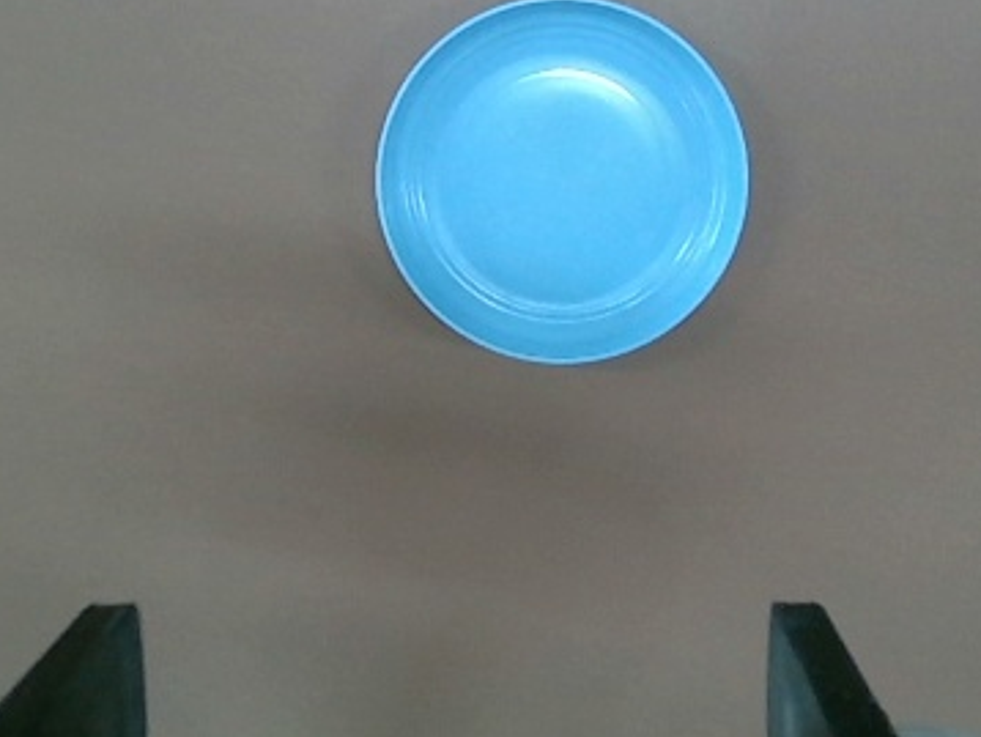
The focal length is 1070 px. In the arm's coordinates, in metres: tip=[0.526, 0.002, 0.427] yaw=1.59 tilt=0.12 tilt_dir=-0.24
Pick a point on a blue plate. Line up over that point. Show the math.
Blue plate: pixel (563, 160)
Where the gripper would land: (530, 182)
Gap right in the image ≈ 0.017 m
Gap up in the image ≈ 0.012 m
Image right, in the arm's axes = (cos(yaw), sin(yaw)) = (cos(1.59), sin(1.59)) = (-0.019, 1.000)
Image up, in the arm's axes = (-sin(yaw), cos(yaw)) = (-1.000, -0.019)
Move = gap right * image right + gap up * image up = 0.017 * (-0.019, 1.000) + 0.012 * (-1.000, -0.019) = (-0.012, 0.017) m
New position = tip + move = (0.526, 0.002) + (-0.012, 0.017) = (0.514, 0.019) m
Distance to move = sqrt((-0.012)^2 + 0.017^2) = 0.021 m
Lined up before the move (within 0.02 m)? 0.021 >= 0.02, so no
